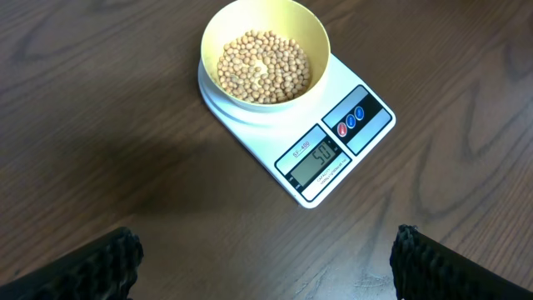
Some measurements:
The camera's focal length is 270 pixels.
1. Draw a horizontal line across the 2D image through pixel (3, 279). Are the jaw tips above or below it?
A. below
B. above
B.
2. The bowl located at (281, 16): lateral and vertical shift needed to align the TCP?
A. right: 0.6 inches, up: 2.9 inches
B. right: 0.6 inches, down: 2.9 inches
A.
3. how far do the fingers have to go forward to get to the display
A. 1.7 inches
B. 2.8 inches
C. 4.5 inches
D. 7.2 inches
D.
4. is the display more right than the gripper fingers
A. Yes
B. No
A.
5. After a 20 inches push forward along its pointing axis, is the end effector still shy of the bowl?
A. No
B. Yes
A.
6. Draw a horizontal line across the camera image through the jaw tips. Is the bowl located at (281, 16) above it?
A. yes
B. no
A.
